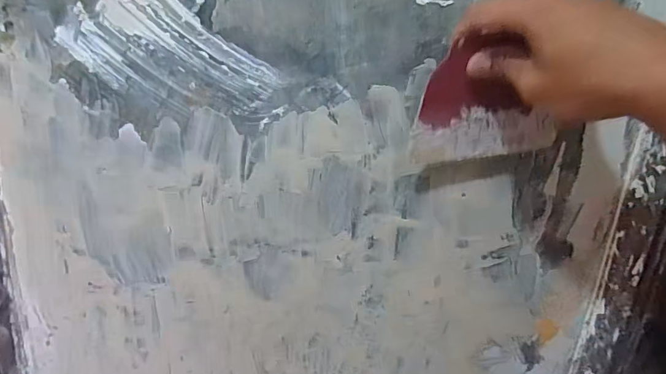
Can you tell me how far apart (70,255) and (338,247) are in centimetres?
25.7

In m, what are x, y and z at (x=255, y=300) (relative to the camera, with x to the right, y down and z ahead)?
(-0.077, 0.112, 0.422)

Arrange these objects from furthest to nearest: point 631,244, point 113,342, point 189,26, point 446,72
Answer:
point 113,342
point 631,244
point 189,26
point 446,72

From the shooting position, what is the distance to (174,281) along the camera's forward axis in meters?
0.418

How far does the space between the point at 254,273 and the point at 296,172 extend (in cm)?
11.1

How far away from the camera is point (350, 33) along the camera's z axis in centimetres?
34.7

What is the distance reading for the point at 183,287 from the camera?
41.9cm

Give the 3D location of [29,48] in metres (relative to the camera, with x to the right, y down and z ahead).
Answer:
(-0.247, -0.113, 0.347)

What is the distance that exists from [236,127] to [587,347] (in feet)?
1.348

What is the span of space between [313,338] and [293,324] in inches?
1.05

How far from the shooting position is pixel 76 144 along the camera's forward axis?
373 millimetres

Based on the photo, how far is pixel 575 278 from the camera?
1.378 feet

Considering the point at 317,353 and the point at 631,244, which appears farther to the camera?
the point at 317,353

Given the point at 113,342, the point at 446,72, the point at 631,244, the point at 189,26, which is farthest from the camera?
the point at 113,342

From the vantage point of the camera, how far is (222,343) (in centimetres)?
43.6

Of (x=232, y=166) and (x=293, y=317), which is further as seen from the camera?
(x=293, y=317)

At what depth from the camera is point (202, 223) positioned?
0.398 m

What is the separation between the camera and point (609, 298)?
0.404 meters

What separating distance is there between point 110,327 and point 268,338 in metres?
0.160

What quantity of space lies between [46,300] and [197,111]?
0.814 ft

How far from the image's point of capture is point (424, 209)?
396 mm

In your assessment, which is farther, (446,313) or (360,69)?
(446,313)

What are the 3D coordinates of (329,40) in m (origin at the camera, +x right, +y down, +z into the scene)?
(-0.003, -0.120, 0.349)
